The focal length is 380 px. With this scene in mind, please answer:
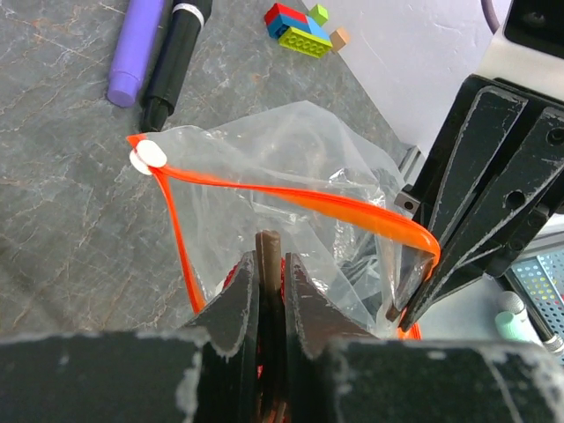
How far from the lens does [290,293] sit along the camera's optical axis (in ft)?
0.324

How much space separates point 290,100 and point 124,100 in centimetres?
26.1

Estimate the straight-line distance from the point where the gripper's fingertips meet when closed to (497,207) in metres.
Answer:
0.113

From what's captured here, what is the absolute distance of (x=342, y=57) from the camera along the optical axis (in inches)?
29.17

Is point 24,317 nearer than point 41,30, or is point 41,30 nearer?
point 24,317

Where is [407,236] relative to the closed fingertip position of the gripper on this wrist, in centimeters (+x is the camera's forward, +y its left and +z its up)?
(2.7, -6.1, 0.7)

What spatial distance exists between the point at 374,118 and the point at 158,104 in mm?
452

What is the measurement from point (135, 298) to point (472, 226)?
263mm

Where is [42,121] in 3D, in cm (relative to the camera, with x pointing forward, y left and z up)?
(31.8, 20.3, 7.7)

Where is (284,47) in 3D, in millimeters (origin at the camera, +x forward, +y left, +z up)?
(596, -3, 258)

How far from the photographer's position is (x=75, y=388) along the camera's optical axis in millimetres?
30

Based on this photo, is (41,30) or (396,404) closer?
(396,404)

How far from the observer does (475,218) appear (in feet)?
0.604

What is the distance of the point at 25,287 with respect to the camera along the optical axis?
27.0 centimetres

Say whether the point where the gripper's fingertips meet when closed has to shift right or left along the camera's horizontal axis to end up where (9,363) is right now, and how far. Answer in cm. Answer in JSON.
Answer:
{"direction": "left", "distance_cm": 2.0}

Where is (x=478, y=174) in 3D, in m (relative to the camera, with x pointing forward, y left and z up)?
(0.187, -0.097, 0.018)

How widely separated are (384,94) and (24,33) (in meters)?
0.596

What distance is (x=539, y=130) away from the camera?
17.5cm

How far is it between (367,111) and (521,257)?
0.440m

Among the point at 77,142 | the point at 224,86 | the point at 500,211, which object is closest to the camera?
the point at 500,211

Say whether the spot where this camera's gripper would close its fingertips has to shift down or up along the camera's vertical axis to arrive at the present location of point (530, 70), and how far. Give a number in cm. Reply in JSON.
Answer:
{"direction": "up", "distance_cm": 8.9}

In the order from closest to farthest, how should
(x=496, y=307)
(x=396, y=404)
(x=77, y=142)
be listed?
1. (x=396, y=404)
2. (x=77, y=142)
3. (x=496, y=307)

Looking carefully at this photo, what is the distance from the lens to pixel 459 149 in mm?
191

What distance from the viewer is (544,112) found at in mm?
174

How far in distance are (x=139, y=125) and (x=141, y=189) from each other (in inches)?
2.74

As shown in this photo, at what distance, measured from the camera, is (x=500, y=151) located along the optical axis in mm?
188

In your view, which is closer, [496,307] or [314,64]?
[314,64]
